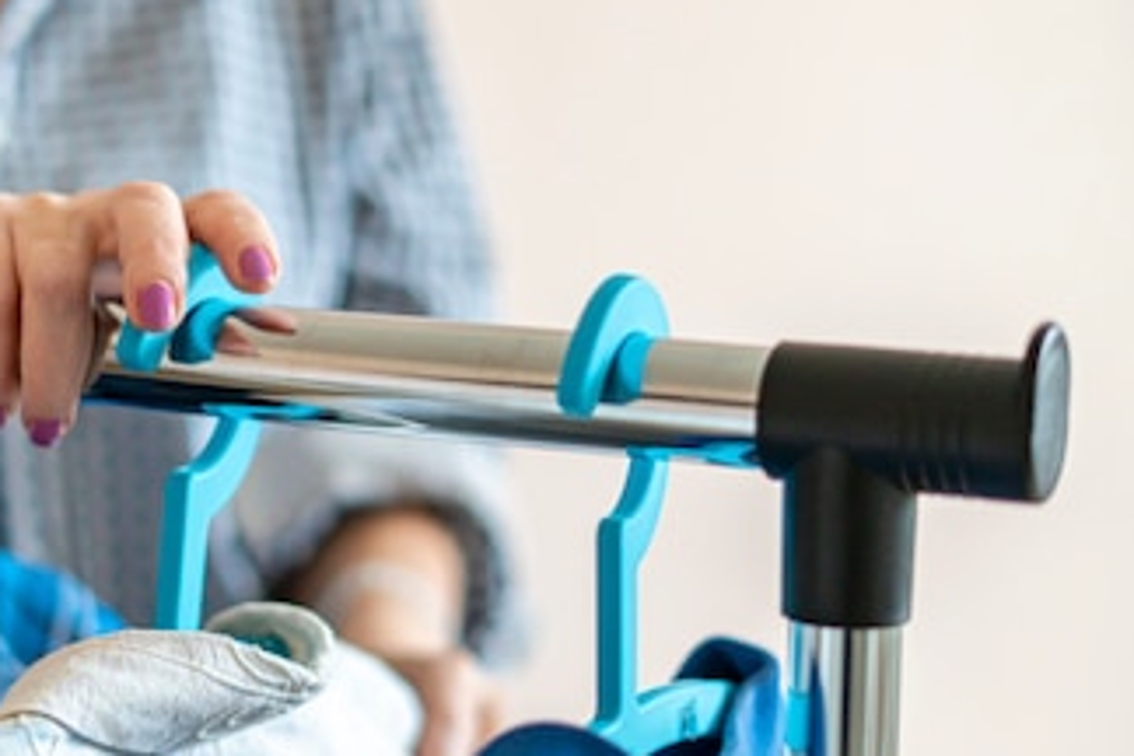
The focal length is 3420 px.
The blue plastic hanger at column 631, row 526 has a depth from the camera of 30 inches.
